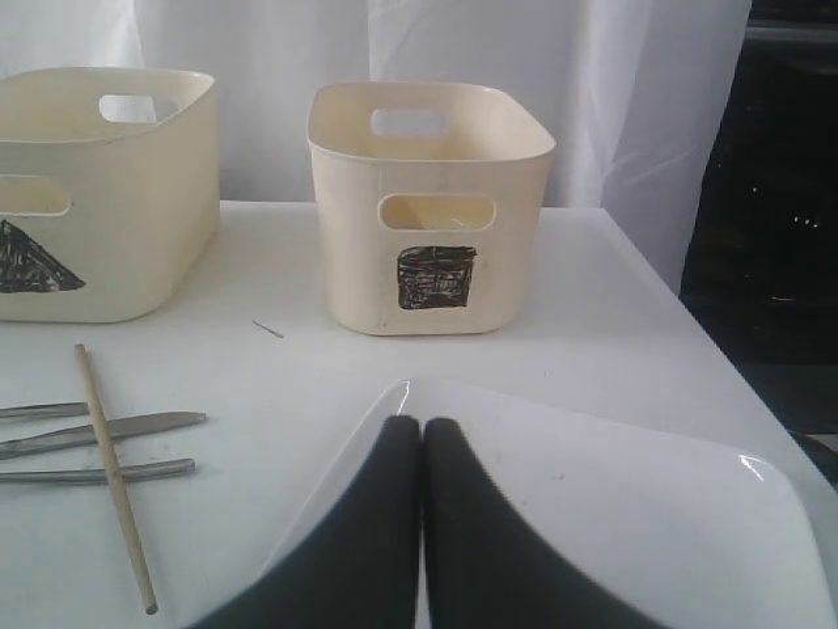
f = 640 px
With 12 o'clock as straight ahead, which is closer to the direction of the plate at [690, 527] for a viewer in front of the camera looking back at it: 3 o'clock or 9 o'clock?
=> 9 o'clock
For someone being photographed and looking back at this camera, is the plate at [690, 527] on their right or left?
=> left
